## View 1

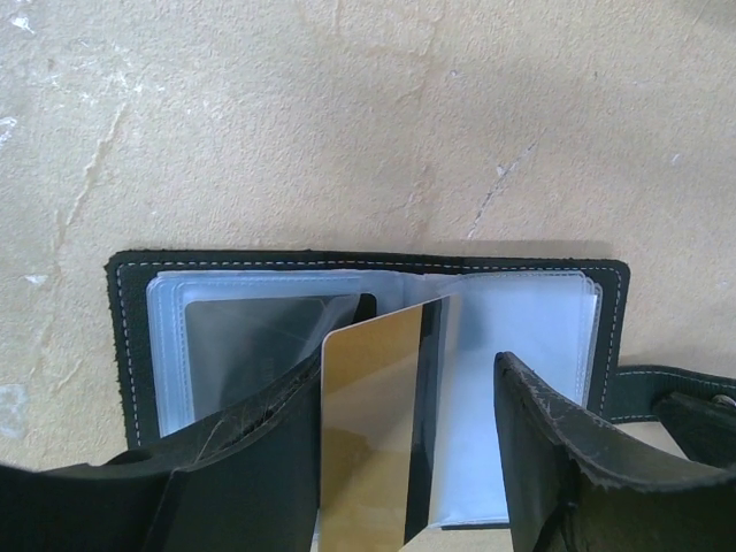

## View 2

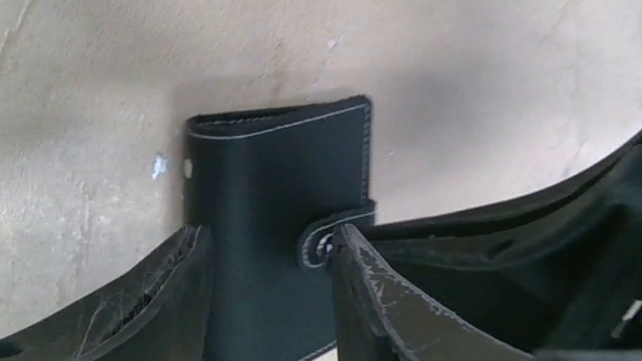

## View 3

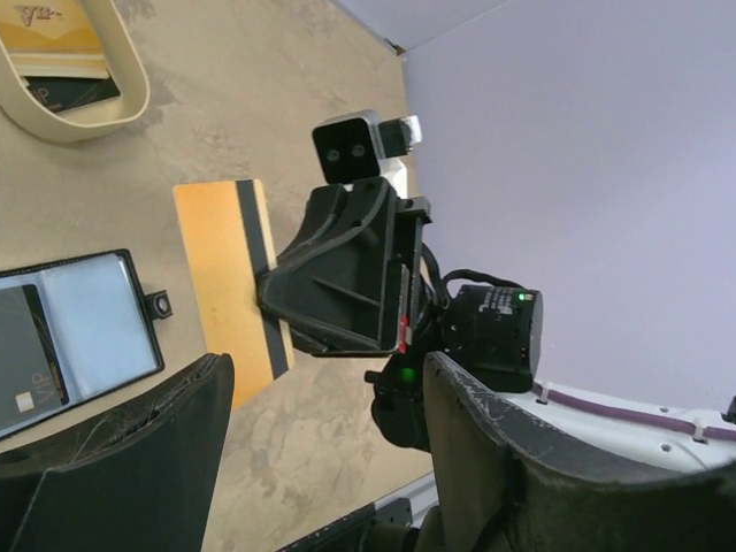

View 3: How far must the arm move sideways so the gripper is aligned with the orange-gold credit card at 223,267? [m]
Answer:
0.04 m to the left
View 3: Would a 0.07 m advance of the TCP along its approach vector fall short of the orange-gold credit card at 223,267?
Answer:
nope
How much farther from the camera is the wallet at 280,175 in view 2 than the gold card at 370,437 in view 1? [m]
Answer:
0.07 m
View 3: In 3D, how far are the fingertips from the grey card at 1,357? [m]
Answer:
0.27 m
